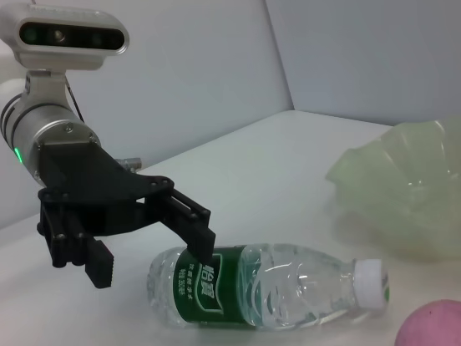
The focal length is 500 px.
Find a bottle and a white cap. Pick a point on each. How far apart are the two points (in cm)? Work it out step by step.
Bottle: pixel (272, 287), depth ≈ 35.4 cm
White cap: pixel (371, 278), depth ≈ 33.6 cm
Difference in the image plane ≈ 6.3 cm
Depth difference = 35.4 - 33.6 = 1.8 cm
Total distance = √(difference in the image plane² + depth difference²) = √(6.3² + 1.8²) = 6.6 cm
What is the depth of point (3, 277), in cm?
61.9
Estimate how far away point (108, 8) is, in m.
0.788
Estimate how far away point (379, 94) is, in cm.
70.3
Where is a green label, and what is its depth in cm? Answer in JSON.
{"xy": [205, 295], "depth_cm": 37.0}
